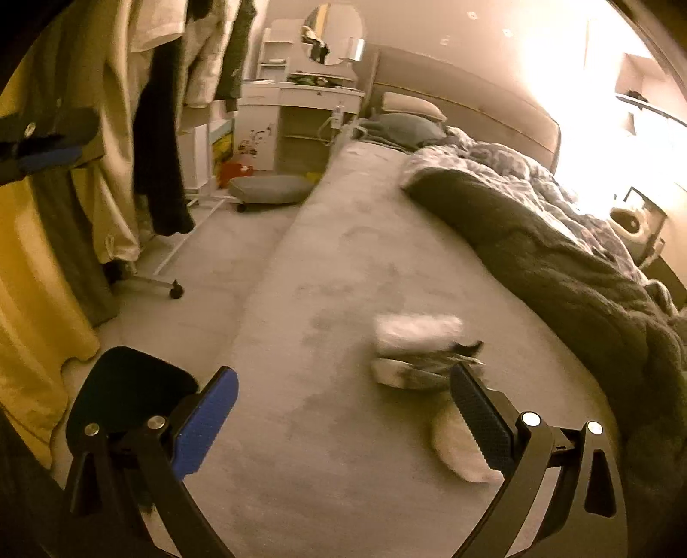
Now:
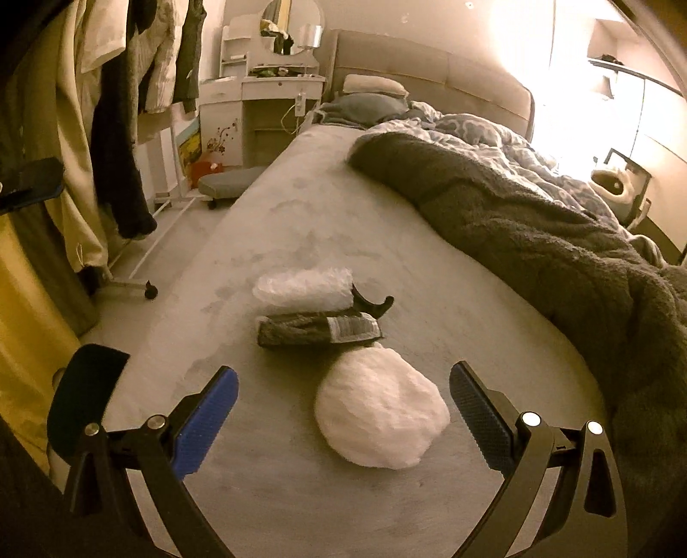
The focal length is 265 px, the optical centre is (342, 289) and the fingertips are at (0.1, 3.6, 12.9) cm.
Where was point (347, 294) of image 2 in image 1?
[455, 339]
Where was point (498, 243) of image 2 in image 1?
[548, 292]
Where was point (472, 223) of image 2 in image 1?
[525, 270]
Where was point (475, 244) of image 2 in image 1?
[528, 290]
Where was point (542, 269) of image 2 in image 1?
[583, 319]
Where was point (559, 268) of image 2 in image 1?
[596, 319]
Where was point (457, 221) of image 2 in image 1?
[512, 267]
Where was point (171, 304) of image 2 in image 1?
[255, 327]
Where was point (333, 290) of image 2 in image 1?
[447, 336]
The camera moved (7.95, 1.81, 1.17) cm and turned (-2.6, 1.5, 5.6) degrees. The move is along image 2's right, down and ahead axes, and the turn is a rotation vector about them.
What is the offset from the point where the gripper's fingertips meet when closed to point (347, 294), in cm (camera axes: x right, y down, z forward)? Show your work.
In image 1: (455, 339)
Lens distortion: too large to triangulate
Depth by eye ≈ 17.7 cm
Right of the camera = (x − centre x) × depth ÷ focal length = (347 − 342) × 17.7 ÷ 265 = 0.3 cm
Down from the camera = (y − centre y) × depth ÷ focal length = (294 − 289) × 17.7 ÷ 265 = 0.3 cm
Offset = (right, down, depth) − fingertips = (0.3, 0.3, 17.7) − (0.1, 3.6, 12.9) = (0.2, -3.3, 4.8) cm
Between the fingers? no
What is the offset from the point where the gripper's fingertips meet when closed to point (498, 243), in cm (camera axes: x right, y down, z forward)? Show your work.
In image 1: (548, 292)
Lens distortion: too large to triangulate
Depth by eye ≈ 26.2 cm
Right of the camera ≈ 17.8 cm
Down from the camera ≈ -5.2 cm
Offset = (right, down, depth) − fingertips = (17.8, -5.2, 26.2) − (0.1, 3.6, 12.9) = (17.7, -8.8, 13.3) cm
Between the fingers? no
